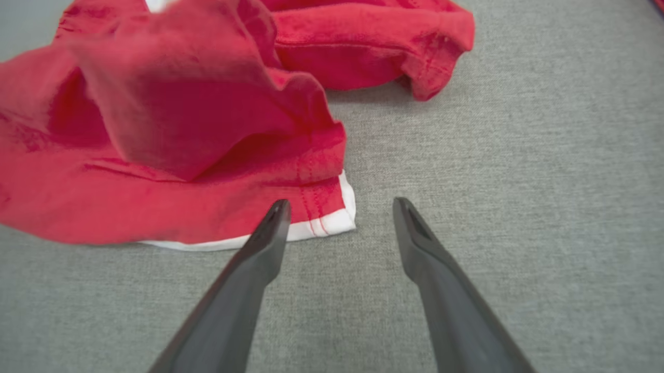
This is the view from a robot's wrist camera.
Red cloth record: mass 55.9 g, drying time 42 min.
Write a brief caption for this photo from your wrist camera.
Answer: Crumpled red cloth on a grey surface
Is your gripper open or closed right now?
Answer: Your gripper is open, with a gap between its two fingers.
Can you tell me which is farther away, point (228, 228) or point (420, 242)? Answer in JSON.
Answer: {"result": "point (228, 228)"}
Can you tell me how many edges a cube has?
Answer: A cube has twelve edges.
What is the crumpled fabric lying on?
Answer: A grey, textured surface
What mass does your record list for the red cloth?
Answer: 55.9 g
